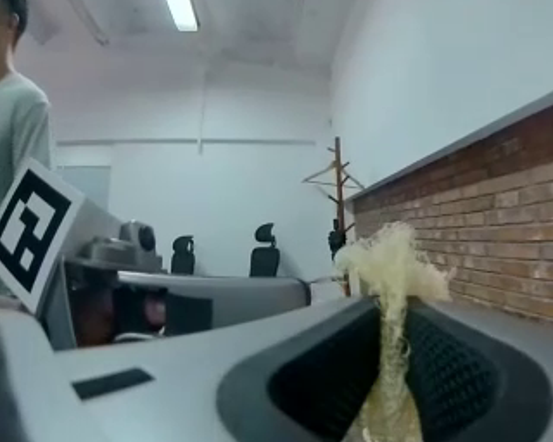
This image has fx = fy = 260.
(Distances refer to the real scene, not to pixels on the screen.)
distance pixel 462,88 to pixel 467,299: 0.87 metres
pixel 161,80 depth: 2.88 metres
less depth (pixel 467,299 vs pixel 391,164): pixel 467,299
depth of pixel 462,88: 0.60 metres
